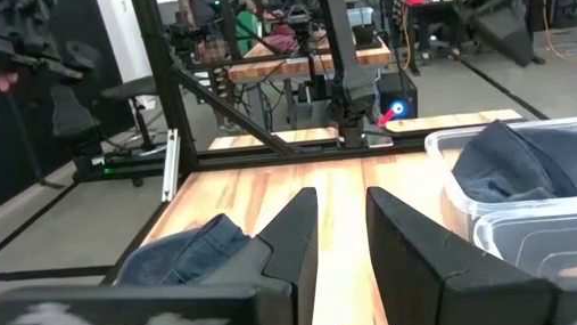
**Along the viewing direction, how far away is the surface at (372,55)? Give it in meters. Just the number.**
1.63

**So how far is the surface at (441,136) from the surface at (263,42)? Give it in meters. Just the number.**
1.58

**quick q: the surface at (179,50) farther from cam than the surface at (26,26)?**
yes

